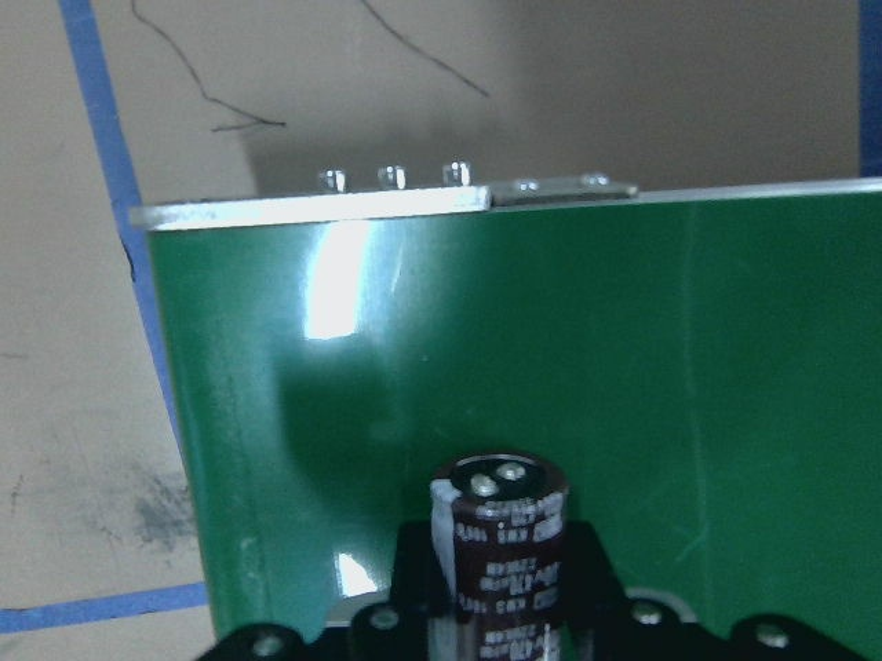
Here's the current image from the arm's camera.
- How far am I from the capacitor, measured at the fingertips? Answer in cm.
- Distance from the fingertips to the capacitor: 3.1 cm.
